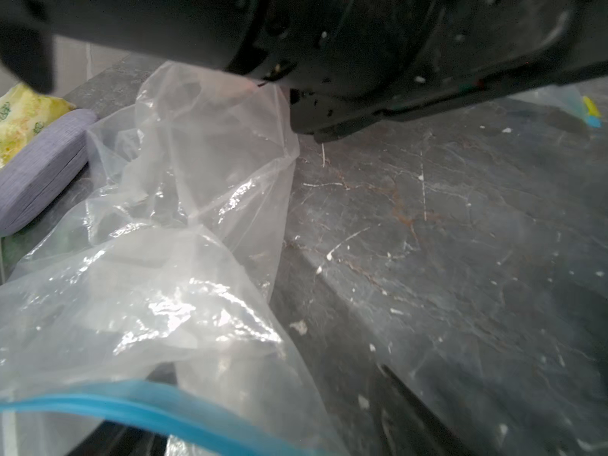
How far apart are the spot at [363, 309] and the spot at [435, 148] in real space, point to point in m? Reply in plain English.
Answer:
Looks like 0.139 m.
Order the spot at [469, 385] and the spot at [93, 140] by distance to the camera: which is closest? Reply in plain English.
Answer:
The spot at [469, 385] is in front.
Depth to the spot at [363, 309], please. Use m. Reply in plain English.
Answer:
Approximately 0.168 m.
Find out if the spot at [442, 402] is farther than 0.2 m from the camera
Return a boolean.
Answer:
False
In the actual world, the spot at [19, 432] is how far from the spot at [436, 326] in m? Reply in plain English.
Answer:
They're about 0.269 m apart.
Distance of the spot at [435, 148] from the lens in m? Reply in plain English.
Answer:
Close to 0.220 m.
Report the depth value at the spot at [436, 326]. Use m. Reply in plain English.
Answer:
It's about 0.160 m away.
